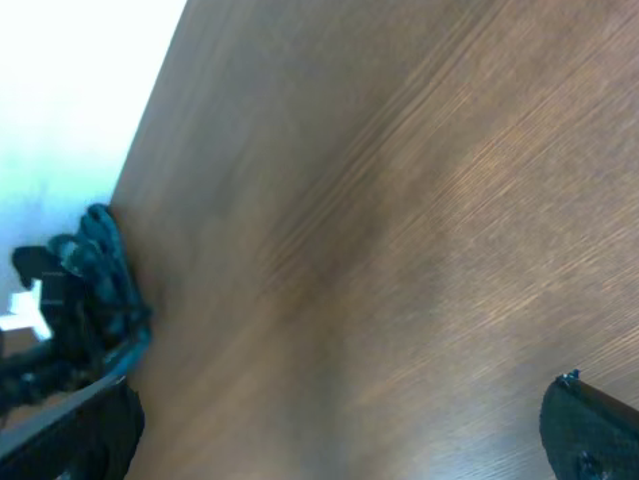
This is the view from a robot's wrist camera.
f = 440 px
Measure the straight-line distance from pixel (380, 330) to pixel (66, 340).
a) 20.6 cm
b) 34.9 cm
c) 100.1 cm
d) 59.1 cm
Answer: b)
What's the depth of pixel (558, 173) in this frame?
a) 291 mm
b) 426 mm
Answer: a)
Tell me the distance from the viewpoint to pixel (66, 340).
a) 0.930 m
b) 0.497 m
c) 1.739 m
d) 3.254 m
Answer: b)
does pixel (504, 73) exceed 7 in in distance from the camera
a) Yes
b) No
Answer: a)
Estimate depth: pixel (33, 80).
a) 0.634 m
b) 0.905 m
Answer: a)
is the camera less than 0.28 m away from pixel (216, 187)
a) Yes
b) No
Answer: b)
